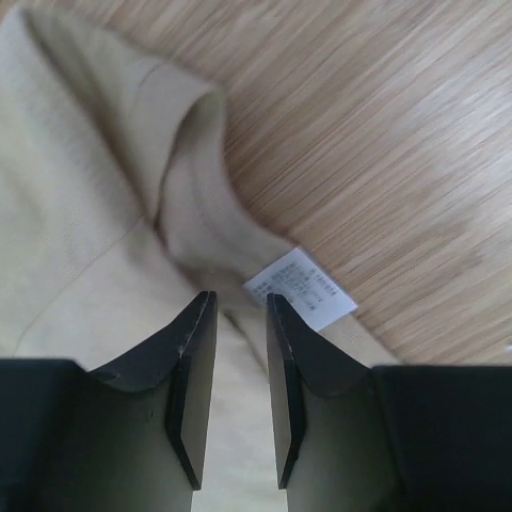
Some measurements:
> With only rightward moves allowed in the camera's view, which of the white label at (x=300, y=286) or the collar at (x=192, y=159) should be moved to close the gap between them?
the collar
> Would moving the white label at (x=300, y=286) rightward in the camera view bring it horizontally closer to the collar at (x=192, y=159)?
no
